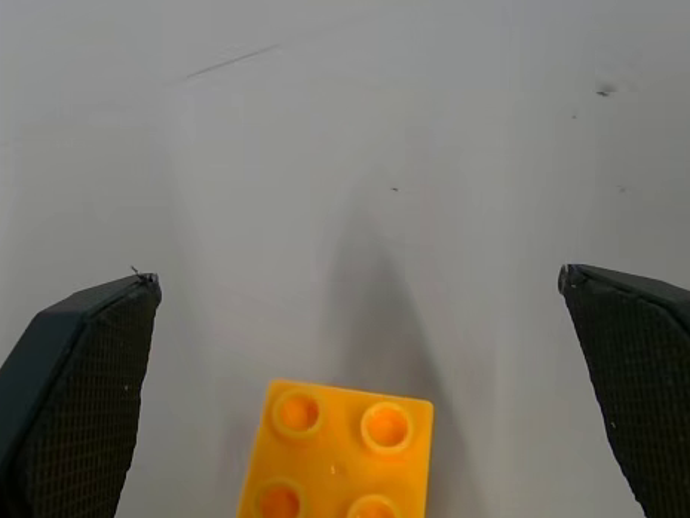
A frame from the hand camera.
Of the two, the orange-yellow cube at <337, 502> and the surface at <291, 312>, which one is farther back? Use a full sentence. Between the orange-yellow cube at <337, 502> and the surface at <291, 312>, the one lying at greater depth is the surface at <291, 312>.
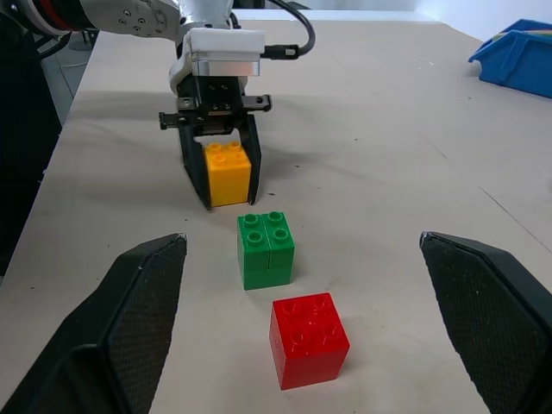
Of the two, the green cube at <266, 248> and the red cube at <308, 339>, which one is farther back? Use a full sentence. Between the green cube at <266, 248> and the red cube at <308, 339>, the one lying at greater depth is the green cube.
